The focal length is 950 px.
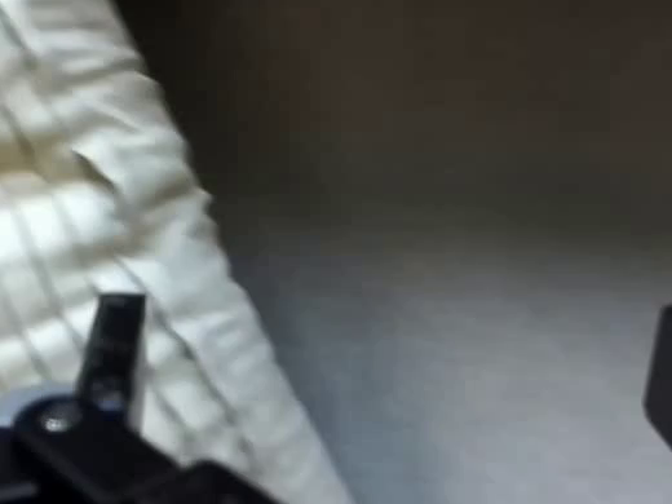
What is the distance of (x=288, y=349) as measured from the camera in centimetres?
41.6

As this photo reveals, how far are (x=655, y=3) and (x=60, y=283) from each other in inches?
11.10

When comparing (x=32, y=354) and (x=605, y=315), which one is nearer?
(x=32, y=354)

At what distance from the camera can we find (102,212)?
28.9cm

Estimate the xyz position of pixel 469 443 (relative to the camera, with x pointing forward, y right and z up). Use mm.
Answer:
(404, 54, -79)

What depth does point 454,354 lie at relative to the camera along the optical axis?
409mm

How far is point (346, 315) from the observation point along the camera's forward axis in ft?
1.36

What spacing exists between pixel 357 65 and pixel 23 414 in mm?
338

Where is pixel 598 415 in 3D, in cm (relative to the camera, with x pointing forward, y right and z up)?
(40.3, 10.5, -6.6)

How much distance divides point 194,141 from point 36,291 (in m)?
0.17

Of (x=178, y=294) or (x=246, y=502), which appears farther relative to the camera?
(x=178, y=294)

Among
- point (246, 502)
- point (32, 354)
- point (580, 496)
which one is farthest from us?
point (580, 496)

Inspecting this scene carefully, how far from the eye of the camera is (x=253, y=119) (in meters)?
0.43

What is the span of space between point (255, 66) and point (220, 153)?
0.141ft

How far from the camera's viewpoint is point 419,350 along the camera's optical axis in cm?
41.0

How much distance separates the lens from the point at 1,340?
27.9 cm

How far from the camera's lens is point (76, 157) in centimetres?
28.6

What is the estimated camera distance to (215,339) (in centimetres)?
30.5

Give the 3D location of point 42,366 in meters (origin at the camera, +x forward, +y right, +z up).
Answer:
(0.281, -0.090, -0.035)

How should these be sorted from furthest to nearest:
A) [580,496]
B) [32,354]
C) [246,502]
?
[580,496] → [32,354] → [246,502]

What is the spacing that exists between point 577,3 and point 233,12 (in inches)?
5.92

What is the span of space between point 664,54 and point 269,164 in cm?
17.1

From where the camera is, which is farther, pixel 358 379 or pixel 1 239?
pixel 358 379
